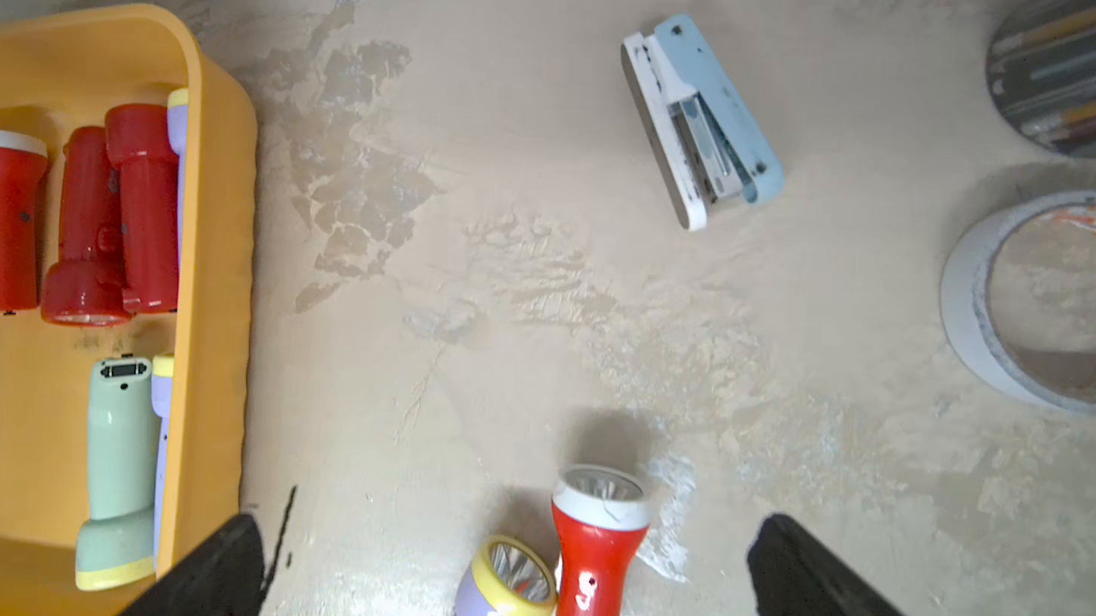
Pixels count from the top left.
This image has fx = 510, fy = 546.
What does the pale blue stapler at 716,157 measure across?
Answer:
That'd be about 48 mm.
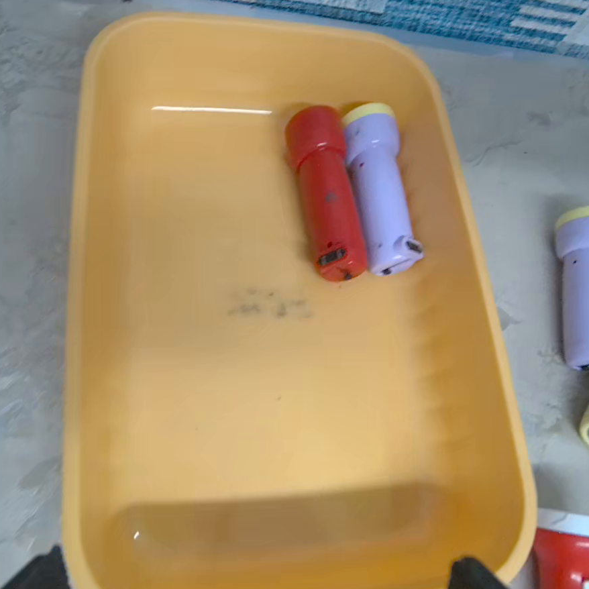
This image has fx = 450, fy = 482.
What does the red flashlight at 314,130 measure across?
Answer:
That'd be about 37 mm.
